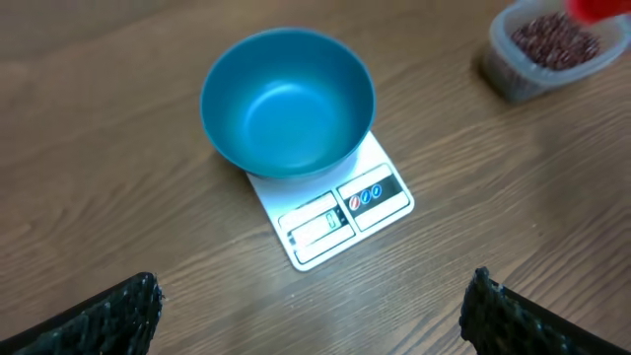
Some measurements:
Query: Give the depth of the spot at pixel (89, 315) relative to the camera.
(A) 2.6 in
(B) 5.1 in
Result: A
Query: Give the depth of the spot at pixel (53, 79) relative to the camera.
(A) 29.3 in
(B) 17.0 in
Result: B
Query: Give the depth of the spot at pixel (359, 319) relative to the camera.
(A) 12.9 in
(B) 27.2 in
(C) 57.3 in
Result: A
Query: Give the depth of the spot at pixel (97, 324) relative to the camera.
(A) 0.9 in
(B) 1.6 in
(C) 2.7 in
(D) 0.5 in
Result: C
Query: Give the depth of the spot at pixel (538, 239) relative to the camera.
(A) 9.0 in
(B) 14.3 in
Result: B
